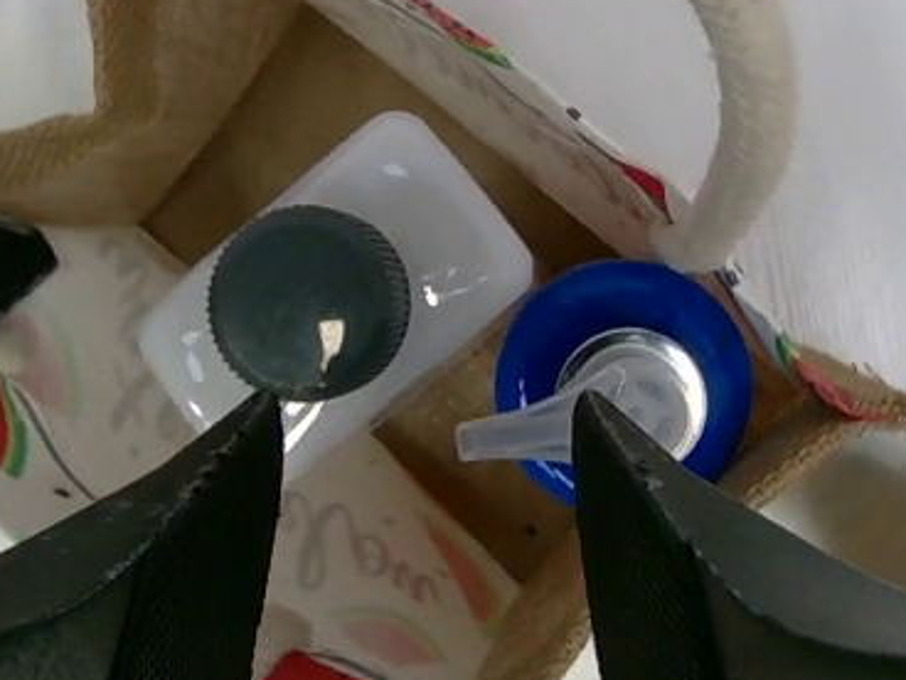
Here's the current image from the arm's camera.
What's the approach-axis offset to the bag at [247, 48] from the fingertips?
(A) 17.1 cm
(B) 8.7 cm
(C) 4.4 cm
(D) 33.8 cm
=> A
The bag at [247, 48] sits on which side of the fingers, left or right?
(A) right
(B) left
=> B
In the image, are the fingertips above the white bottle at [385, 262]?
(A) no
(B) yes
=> A
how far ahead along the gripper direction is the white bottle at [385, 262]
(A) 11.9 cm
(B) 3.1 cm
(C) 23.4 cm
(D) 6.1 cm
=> B
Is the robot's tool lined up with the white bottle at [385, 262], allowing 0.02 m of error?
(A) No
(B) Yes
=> B
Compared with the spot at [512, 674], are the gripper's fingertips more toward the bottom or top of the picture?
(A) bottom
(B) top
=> B
